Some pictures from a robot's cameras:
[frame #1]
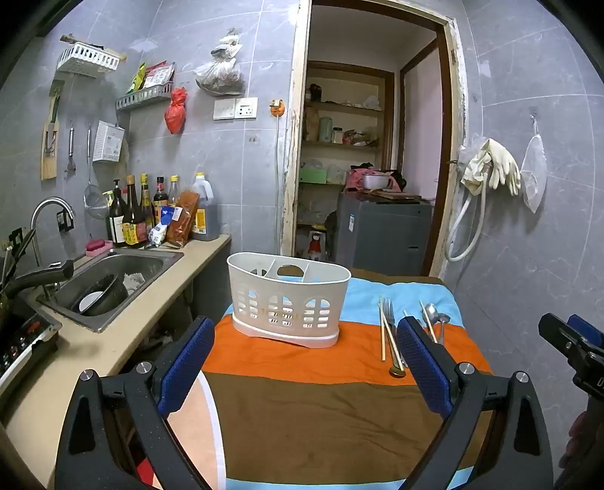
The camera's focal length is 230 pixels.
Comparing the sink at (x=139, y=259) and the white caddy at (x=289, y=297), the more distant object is the sink.
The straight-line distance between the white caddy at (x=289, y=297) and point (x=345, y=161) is 2.018 m.
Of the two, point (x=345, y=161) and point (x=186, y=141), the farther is point (x=345, y=161).
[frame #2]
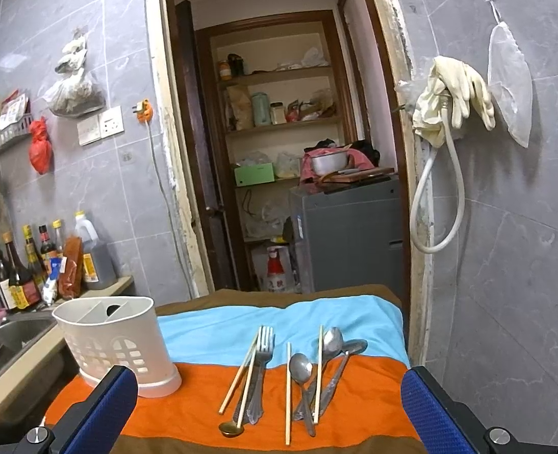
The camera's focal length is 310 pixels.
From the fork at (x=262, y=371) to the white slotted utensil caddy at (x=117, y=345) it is 0.200 m.
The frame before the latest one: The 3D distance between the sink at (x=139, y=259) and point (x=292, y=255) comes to 0.614 m.
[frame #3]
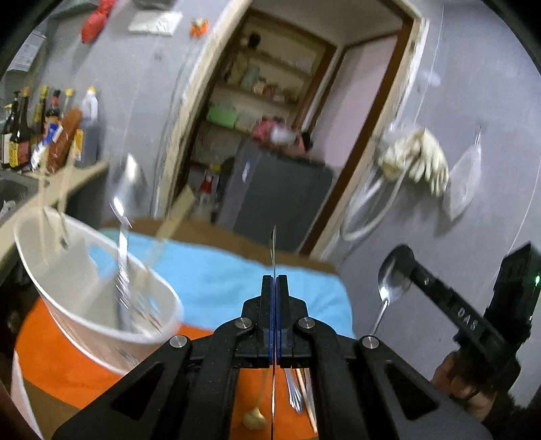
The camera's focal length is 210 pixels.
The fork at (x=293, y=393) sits 0.203 m from the camera.
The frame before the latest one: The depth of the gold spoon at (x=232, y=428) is 0.295 m.
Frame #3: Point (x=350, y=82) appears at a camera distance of 1.208 m.
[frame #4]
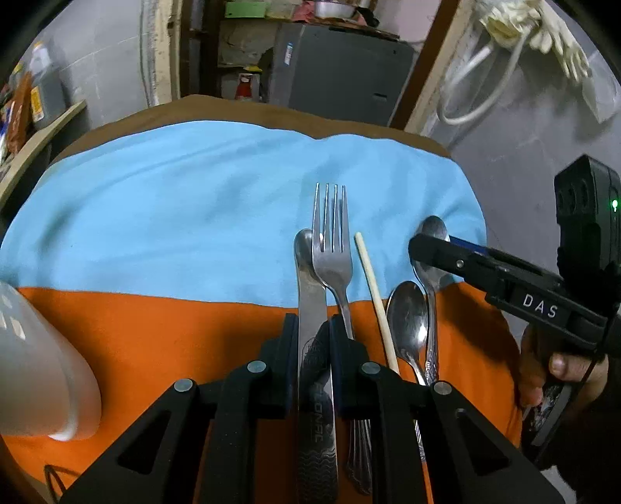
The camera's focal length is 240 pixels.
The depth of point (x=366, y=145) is 0.189 m.
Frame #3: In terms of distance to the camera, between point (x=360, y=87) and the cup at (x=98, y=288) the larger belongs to point (x=360, y=87).
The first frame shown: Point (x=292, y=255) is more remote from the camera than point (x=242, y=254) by 0.608 m.
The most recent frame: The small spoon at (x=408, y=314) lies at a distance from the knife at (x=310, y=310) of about 0.060 m.
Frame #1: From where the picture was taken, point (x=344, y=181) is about 2.033 m away.
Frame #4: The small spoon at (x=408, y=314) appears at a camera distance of 0.135 m.
